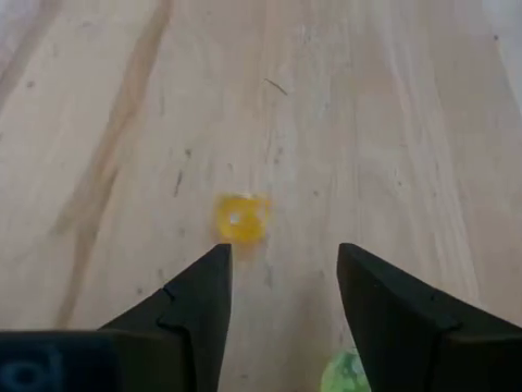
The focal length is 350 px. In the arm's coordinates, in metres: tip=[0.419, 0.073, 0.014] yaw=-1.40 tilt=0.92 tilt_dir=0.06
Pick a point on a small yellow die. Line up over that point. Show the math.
Small yellow die: pixel (241, 219)
Going straight down, the gripper lands at: (274, 270)
Gap right in the image ≈ -0.012 m
Gap up in the image ≈ 0.018 m
Image right, in the arm's axes = (cos(yaw), sin(yaw)) = (cos(-1.40), sin(-1.40)) = (0.170, -0.985)
Image up, in the arm's axes = (-sin(yaw), cos(yaw)) = (0.985, 0.170)
Move = gap right × image right + gap up × image up = -0.012 × (0.170, -0.985) + 0.018 × (0.985, 0.170) = (0.016, 0.015) m
New position = tip + move = (0.419, 0.073) + (0.016, 0.015) = (0.435, 0.088) m
Distance to move = √(0.016² + 0.015²) = 0.022 m
Already lined up (within 0.02 m)? 0.022 ≥ 0.02, so no
